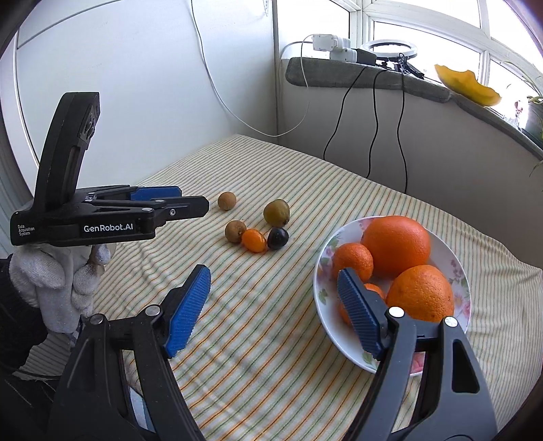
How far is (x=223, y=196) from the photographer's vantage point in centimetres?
28.8

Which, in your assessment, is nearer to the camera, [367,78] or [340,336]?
[340,336]

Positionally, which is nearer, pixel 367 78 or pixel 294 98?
pixel 367 78

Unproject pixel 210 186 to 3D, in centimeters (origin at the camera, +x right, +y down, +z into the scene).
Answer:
(-10.2, -5.7, 33.7)

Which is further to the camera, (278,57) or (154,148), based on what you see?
(278,57)

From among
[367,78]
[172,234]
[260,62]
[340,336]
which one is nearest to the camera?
[340,336]

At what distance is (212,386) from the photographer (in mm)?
129

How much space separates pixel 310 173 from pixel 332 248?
0.178 meters

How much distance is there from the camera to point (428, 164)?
1.209ft

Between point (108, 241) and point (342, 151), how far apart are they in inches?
20.41

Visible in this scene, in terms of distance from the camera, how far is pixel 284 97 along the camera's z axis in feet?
1.748

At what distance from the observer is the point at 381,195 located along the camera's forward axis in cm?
30.3

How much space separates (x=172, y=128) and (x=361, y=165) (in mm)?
451

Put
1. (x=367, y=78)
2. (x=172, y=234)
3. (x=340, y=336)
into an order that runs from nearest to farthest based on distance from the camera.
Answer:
(x=340, y=336) < (x=172, y=234) < (x=367, y=78)

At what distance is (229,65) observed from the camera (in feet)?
1.288

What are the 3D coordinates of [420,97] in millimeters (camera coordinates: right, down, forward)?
(311, -253, 296)

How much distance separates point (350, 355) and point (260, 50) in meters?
0.634

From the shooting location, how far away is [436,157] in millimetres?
344

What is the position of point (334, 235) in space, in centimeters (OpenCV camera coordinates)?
(6.4, 1.6, 20.8)

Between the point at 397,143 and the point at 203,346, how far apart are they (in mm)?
509

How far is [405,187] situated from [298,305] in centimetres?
44.0

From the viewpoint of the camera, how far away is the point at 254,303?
18.9 centimetres

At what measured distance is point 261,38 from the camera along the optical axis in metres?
0.403
